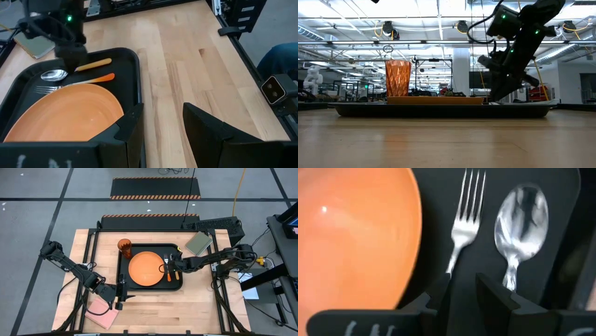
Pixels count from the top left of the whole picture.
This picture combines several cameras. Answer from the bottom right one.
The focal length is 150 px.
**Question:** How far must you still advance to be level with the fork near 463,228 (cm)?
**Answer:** ~5.5 centimeters

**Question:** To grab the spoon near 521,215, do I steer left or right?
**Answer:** right

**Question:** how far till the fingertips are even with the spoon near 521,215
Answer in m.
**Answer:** ~0.045 meters

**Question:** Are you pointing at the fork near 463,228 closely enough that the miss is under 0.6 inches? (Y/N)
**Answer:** N

